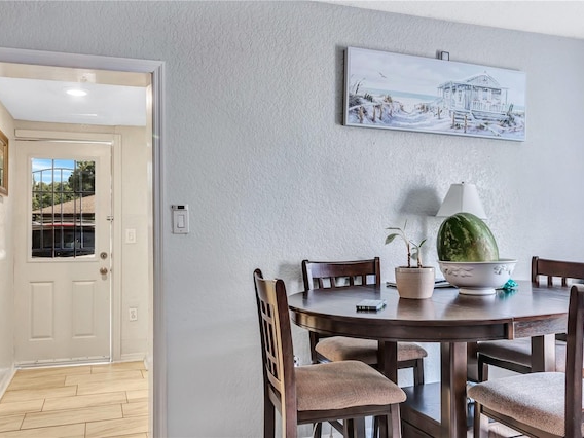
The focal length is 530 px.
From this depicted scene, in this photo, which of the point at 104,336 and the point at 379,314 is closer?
the point at 379,314

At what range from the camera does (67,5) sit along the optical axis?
2413mm

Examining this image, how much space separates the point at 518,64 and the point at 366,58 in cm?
105

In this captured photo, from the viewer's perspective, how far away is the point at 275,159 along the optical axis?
2705mm

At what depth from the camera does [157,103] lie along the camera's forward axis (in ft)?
8.26

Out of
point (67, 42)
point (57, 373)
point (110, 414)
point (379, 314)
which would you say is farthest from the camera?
point (57, 373)

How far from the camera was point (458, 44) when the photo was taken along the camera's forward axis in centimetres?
305

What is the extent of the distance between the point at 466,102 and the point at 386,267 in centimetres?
107

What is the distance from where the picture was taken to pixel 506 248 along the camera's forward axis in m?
3.13

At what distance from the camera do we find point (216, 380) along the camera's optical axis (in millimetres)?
2586

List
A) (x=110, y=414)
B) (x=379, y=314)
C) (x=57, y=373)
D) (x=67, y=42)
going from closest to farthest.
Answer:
(x=379, y=314)
(x=67, y=42)
(x=110, y=414)
(x=57, y=373)

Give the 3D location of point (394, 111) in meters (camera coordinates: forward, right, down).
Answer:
(2.88, 0.56, -0.59)

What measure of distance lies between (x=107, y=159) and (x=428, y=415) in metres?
3.68

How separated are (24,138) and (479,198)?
3828mm

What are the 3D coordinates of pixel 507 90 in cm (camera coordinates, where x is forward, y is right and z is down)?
(311, 128, -76)

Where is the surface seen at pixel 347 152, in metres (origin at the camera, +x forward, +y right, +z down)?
(2.83, 0.30, -0.36)

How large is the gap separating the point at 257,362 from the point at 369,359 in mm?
628

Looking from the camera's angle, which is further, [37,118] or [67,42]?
[37,118]

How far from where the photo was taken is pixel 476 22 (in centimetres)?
305

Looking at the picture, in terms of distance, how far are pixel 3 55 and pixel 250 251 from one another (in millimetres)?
1408

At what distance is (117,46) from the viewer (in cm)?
248

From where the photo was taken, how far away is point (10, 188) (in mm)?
4430
